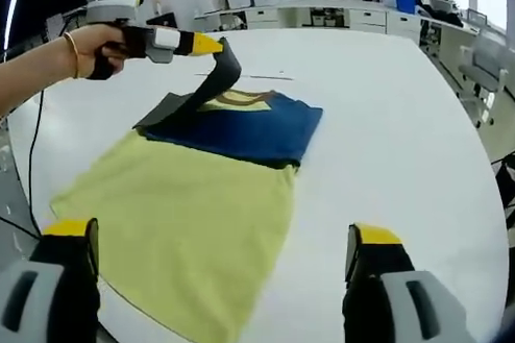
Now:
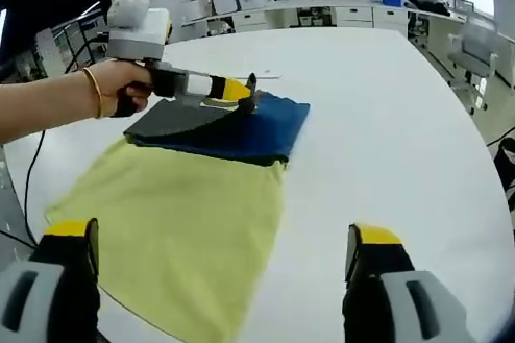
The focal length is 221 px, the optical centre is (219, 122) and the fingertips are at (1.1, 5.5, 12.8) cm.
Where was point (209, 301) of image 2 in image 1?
[214, 299]
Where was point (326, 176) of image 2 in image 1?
[336, 183]
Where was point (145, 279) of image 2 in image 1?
[151, 276]
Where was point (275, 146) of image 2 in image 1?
[287, 149]
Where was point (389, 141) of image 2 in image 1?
[398, 151]
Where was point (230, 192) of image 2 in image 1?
[240, 192]
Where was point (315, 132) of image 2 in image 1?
[326, 137]
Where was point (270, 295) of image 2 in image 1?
[275, 297]
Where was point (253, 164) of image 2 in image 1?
[265, 166]
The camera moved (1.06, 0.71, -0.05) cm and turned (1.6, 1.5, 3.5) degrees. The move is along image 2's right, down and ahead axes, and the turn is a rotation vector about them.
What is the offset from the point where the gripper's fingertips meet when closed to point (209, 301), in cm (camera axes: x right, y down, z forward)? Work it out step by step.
In image 1: (214, 299)
Lens distortion: too large to triangulate
Estimated depth ≈ 14.7 cm
Right of the camera ≈ -0.9 cm
Down from the camera ≈ 15.9 cm
From the fingertips = (right, down, depth) − fingertips = (-0.9, 15.9, 14.7) − (1.1, 5.5, 12.8) = (-2.0, 10.4, 1.9) cm
Would the fingertips close on that exact spot? no
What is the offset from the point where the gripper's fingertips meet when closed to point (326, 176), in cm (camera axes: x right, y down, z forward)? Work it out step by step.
In image 1: (336, 183)
Lens distortion: too large to triangulate
Estimated depth ≈ 23.3 cm
Right of the camera ≈ 12.6 cm
Down from the camera ≈ 6.4 cm
From the fingertips = (right, down, depth) − fingertips = (12.6, 6.4, 23.3) − (1.1, 5.5, 12.8) = (11.5, 0.9, 10.5) cm
Would the fingertips close on that exact spot? no
